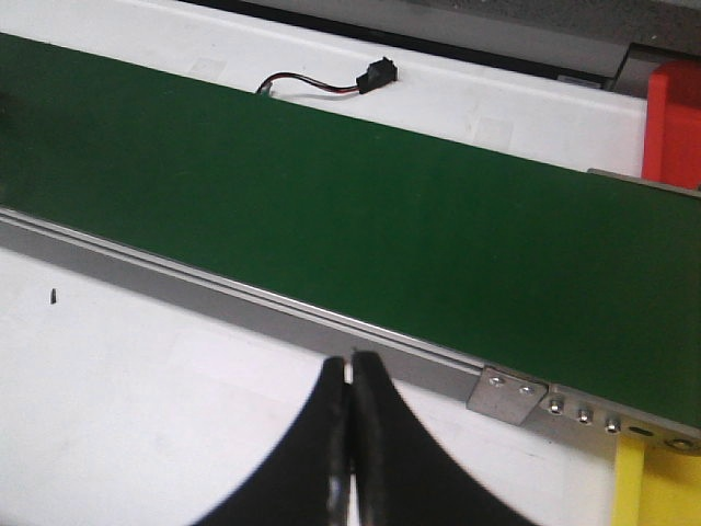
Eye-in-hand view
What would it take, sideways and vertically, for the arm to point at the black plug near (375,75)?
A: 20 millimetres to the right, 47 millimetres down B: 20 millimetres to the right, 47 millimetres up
B
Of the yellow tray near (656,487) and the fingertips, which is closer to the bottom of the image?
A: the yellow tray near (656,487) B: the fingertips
A
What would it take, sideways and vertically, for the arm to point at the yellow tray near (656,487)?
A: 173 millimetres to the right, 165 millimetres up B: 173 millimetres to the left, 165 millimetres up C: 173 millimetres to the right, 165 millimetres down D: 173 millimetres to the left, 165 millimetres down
C
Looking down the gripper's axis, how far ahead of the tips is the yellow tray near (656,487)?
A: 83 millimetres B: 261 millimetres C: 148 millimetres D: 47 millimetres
C
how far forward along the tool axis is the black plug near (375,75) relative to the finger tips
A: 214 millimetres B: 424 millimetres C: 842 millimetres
B
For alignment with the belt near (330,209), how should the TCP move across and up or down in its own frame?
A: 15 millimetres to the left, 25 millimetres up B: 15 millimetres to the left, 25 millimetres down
B
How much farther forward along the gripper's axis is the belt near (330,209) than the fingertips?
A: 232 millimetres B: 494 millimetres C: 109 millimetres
A
